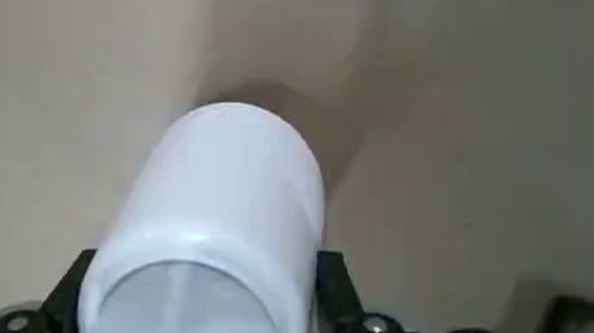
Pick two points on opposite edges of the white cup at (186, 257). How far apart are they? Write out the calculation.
Actual span ~ 5.5 cm
Edges: (102, 245), (314, 276)
Span in the image = sqrt((314 - 102)**2 + (276 - 245)**2) = 214 px
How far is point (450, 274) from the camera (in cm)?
21.8
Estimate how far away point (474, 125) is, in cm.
20.8
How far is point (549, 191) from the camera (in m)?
0.207
